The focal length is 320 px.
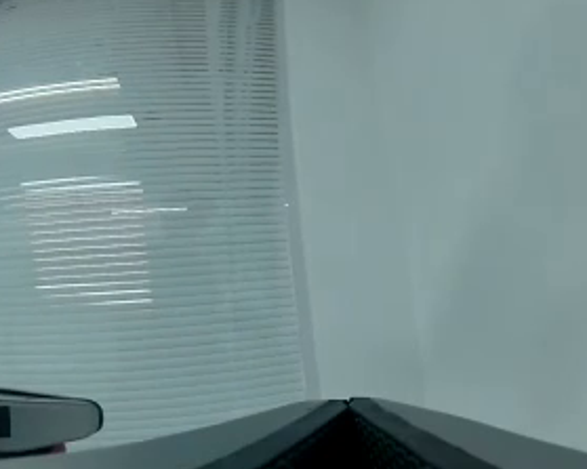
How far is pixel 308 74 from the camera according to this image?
89.8cm

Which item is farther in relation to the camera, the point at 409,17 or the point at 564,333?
the point at 409,17

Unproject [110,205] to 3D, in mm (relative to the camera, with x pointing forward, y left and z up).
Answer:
(762, 458, 76)

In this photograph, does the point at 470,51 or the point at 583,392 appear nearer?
the point at 583,392

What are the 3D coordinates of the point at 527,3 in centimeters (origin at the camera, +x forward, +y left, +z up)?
(33.5, -32.7, 35.3)

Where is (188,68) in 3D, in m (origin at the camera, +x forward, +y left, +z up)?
(0.872, 0.314, 0.480)

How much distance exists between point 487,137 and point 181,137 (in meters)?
0.72

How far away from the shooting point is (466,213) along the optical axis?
53.6 centimetres

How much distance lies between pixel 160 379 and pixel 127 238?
34.2 centimetres

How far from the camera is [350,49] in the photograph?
3.101 ft

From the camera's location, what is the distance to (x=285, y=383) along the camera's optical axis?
2.373 ft

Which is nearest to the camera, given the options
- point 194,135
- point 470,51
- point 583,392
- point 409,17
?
point 583,392

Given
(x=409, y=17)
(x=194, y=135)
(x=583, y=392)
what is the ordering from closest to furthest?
(x=583, y=392), (x=409, y=17), (x=194, y=135)

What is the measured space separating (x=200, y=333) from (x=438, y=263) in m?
0.57

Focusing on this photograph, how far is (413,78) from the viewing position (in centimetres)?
67.9

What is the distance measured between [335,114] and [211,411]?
2.761 feet

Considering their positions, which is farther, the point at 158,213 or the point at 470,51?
the point at 158,213

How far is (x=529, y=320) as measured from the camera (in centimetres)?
38.7

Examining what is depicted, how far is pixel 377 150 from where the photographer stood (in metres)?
0.87

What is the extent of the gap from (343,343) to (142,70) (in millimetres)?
938

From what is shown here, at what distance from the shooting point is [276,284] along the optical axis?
0.78 metres

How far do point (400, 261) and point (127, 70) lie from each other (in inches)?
37.30

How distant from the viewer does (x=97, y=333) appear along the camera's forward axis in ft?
2.27
